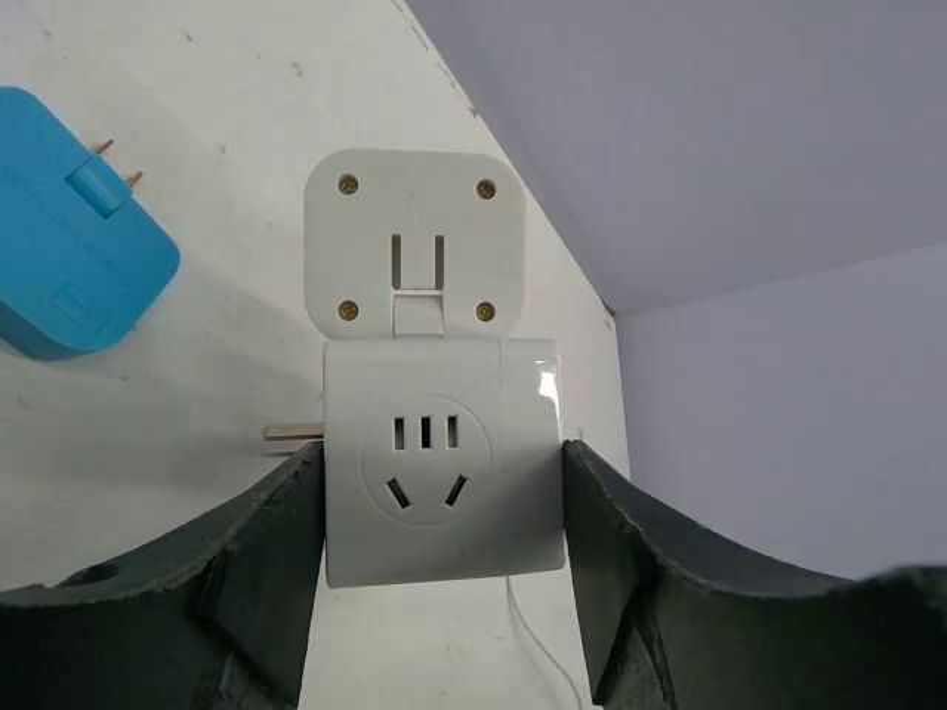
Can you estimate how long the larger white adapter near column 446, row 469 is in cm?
10.3 cm.

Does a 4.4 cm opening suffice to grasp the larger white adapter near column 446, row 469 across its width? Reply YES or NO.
NO.

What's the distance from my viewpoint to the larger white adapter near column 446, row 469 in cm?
13.6 cm.

